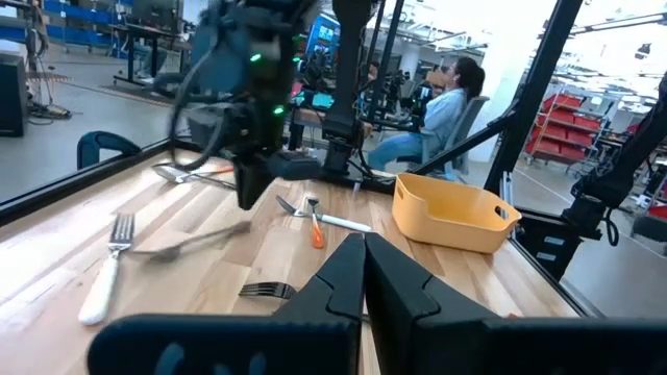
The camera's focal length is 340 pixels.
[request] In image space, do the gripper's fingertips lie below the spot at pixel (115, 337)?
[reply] no
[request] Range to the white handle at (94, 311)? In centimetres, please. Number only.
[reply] 29.0
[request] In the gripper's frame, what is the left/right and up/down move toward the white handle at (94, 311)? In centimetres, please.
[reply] left by 22.0 / down by 14.3
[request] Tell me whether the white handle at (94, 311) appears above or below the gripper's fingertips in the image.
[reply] below
